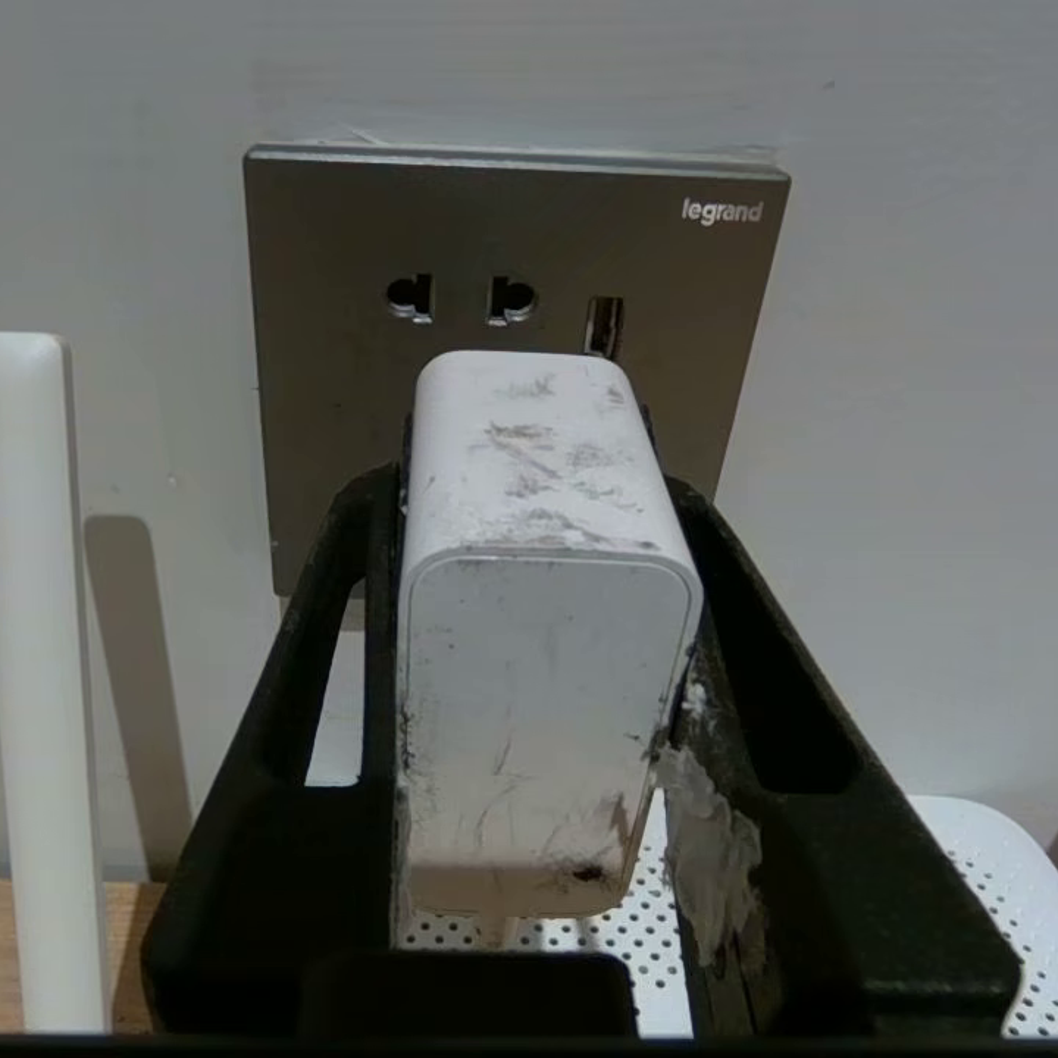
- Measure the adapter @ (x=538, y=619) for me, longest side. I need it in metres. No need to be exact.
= 0.07
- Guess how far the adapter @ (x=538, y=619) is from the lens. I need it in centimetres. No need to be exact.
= 10
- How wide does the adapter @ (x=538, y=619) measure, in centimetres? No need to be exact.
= 3
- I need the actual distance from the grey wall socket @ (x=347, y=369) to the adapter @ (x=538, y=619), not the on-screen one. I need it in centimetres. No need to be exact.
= 8
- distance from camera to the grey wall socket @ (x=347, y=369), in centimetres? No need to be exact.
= 16
